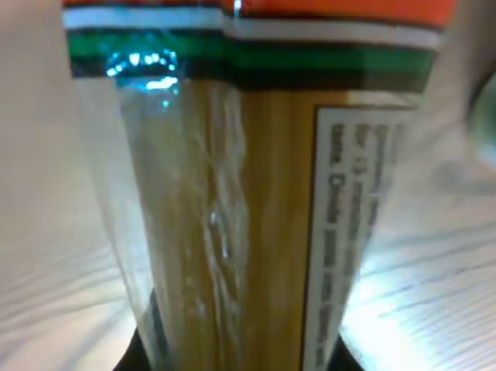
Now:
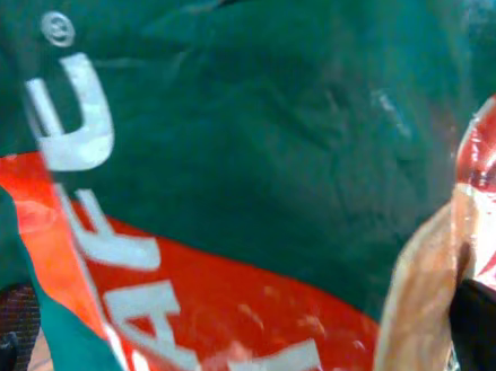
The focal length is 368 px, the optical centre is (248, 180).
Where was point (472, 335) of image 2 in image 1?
on the gripper
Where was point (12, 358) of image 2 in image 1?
on the gripper
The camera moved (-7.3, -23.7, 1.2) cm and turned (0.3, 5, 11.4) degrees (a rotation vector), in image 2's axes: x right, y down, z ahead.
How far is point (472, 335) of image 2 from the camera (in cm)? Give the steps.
Same point in image 1: it moves with the camera, so can't triangulate
Depth ≈ 8.4 cm
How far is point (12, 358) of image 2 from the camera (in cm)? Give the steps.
Same point in image 1: it moves with the camera, so can't triangulate
Depth ≈ 8.4 cm
